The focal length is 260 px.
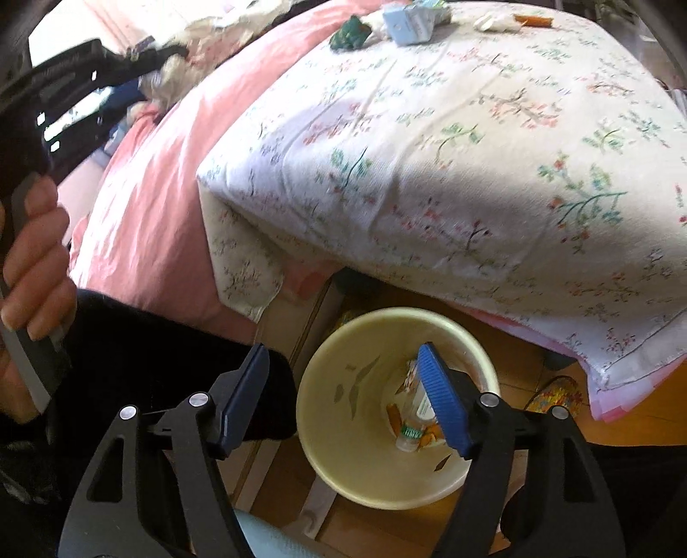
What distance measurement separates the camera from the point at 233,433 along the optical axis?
6.9cm

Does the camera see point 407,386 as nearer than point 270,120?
No

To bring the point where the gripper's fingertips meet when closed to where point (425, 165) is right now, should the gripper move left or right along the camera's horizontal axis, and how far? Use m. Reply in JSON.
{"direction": "right", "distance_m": 0.039}

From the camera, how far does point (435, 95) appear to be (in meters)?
0.135

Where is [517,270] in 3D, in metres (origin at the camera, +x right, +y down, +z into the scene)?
(0.107, -0.005, 0.137)

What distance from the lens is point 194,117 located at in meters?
0.285

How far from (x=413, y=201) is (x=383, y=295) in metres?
0.420

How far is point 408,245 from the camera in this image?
180mm

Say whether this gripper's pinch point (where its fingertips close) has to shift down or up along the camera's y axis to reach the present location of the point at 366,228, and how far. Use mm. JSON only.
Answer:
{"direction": "up", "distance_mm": 72}

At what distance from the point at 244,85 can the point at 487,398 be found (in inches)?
17.60

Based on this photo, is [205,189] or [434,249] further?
[205,189]

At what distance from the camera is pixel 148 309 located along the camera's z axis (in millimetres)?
240

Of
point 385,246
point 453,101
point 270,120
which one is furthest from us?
point 270,120

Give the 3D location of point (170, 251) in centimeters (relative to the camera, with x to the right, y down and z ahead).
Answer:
(-19.7, -3.2, 25.6)

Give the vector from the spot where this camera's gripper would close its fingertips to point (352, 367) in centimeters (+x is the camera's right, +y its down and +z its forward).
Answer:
(1.2, 8.6, 22.4)

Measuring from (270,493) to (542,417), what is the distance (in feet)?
2.127

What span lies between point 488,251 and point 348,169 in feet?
0.310

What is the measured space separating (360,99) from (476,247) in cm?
13.8

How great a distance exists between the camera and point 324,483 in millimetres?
411

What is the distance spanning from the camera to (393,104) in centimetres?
14.7

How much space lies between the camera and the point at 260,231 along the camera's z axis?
1.068 feet

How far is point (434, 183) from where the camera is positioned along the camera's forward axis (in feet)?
0.388

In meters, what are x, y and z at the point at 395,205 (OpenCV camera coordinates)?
(0.030, -0.042, 0.147)

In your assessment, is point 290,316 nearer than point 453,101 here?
No

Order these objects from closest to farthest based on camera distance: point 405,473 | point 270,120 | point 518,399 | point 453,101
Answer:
point 453,101, point 270,120, point 405,473, point 518,399

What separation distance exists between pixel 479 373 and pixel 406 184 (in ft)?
0.669

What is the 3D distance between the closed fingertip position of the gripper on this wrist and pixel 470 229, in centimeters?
9.3
